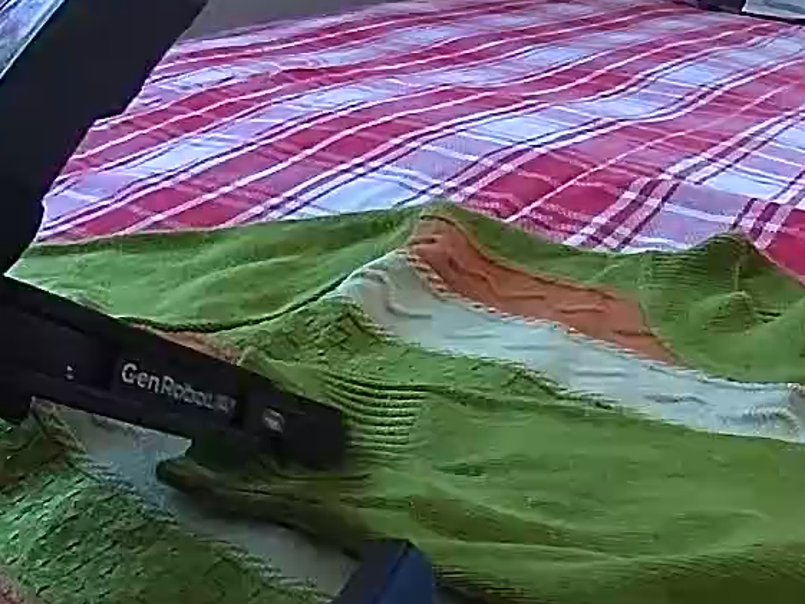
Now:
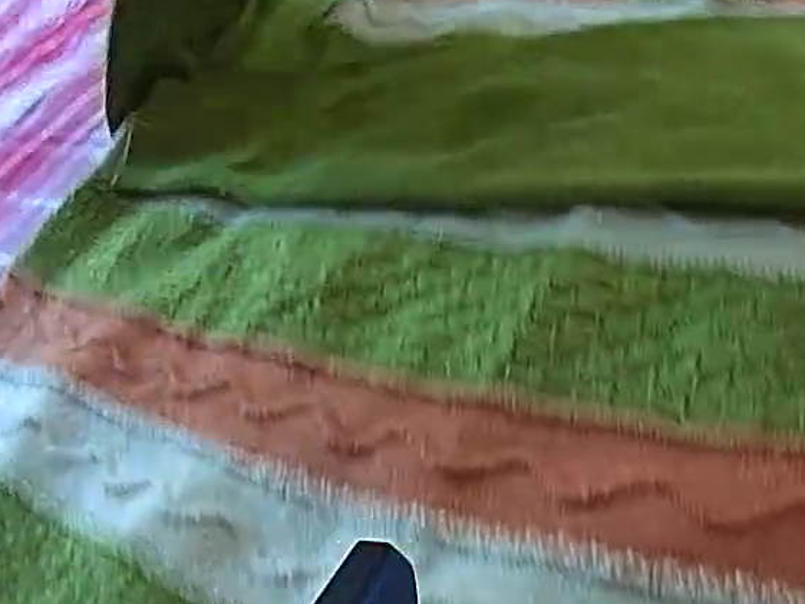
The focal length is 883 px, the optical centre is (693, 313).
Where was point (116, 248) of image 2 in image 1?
[47, 514]
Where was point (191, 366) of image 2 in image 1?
out of view
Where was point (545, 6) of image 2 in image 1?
[595, 351]
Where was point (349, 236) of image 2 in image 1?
out of view
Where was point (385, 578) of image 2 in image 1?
on the gripper
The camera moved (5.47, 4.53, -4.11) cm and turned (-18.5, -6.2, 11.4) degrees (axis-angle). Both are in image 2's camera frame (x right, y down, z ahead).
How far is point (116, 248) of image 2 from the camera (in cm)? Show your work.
Match in image 1: (47, 514)
Lens distortion: too large to triangulate
Depth ≈ 27.3 cm
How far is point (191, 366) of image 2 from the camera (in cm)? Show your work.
Match in image 1: out of view, so can't triangulate
Depth ≈ 21.9 cm
